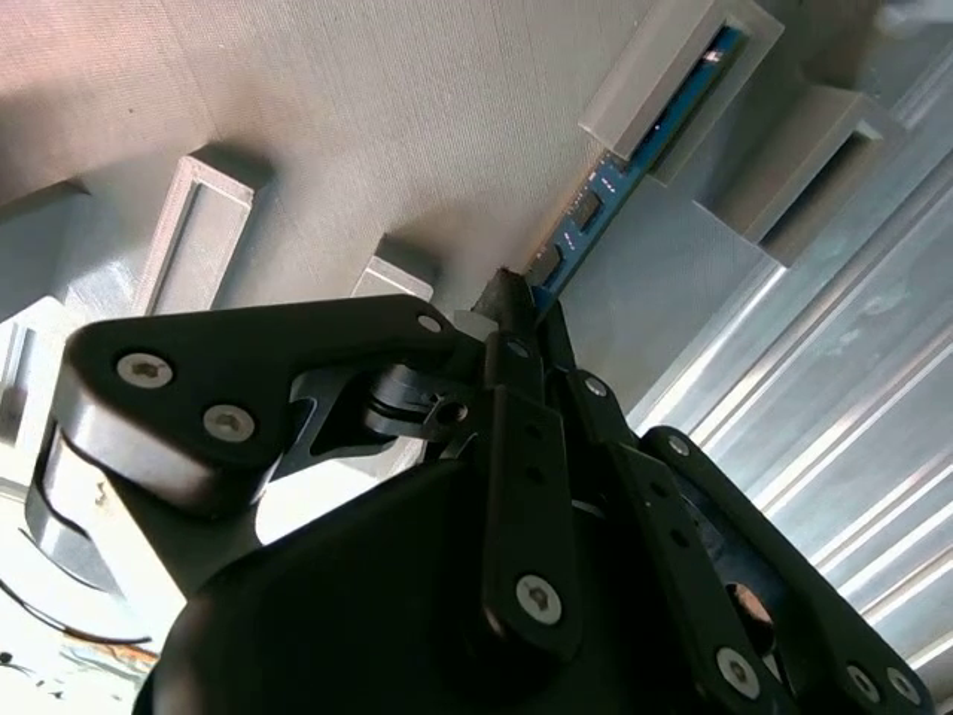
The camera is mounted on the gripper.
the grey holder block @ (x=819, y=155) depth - 12.1 cm.
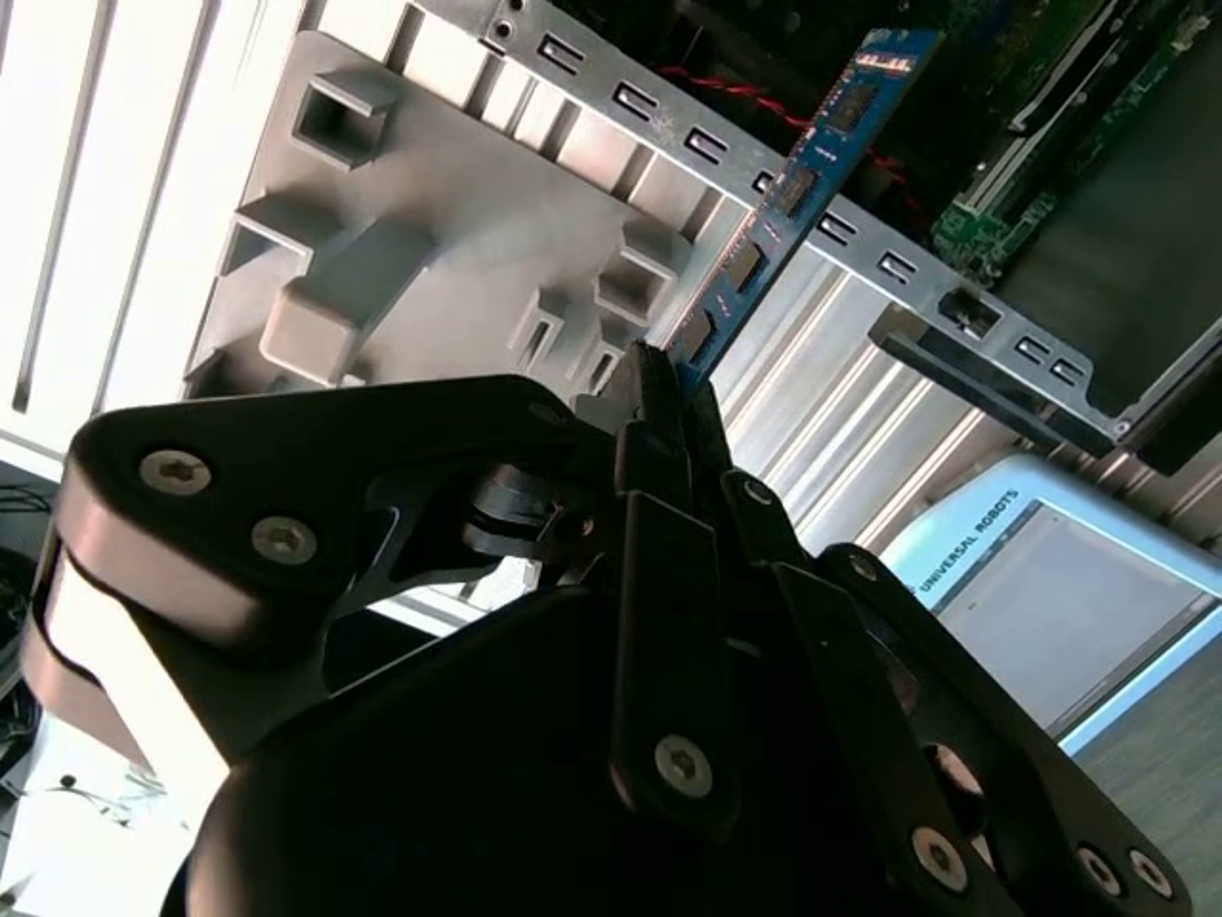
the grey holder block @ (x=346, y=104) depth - 31.1 cm.
